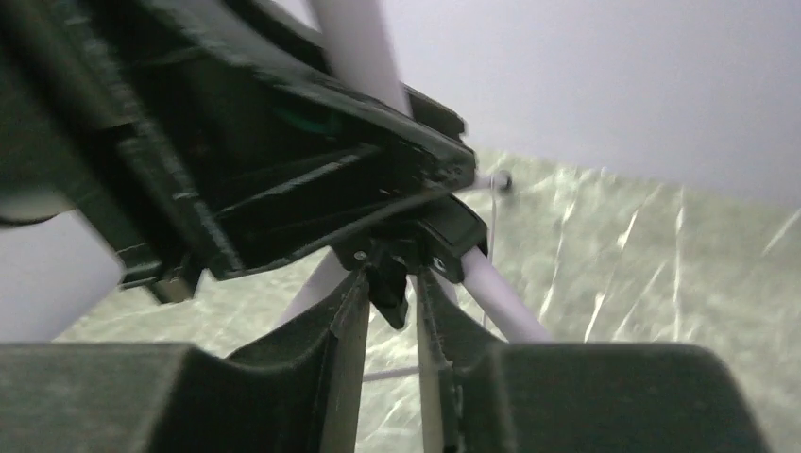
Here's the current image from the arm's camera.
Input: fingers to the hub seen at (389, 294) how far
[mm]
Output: 8 mm
